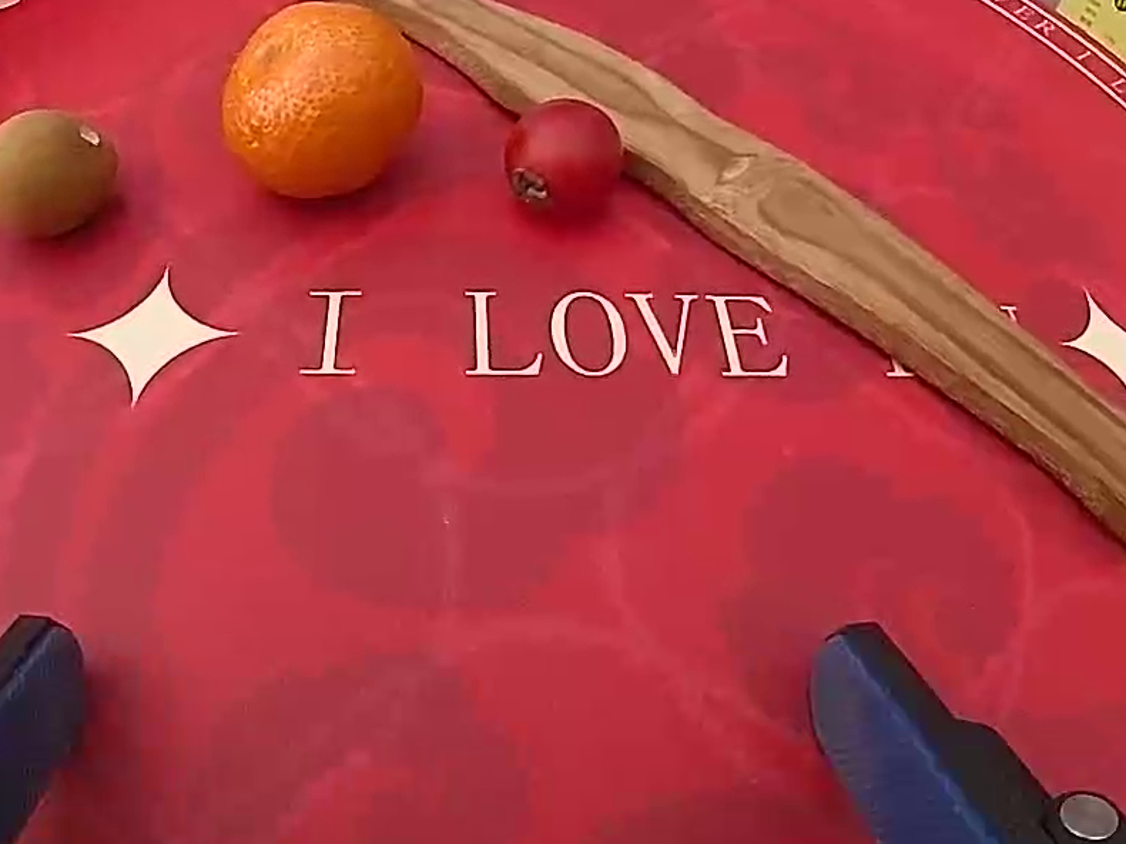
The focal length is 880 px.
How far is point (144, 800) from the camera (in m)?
0.100
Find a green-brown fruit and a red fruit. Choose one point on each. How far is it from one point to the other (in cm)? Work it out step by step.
Green-brown fruit: pixel (46, 168), depth: about 14.3 cm
Red fruit: pixel (560, 156), depth: about 14.9 cm
Difference across the image: about 9.1 cm
Depth difference = 14.9 - 14.3 = 0.6 cm
Straight-line distance = sqrt(difference across the image^2 + depth difference^2) = sqrt(9.1^2 + 0.6^2) = 9.1 cm
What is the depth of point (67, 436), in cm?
13.3
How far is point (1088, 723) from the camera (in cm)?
10.2
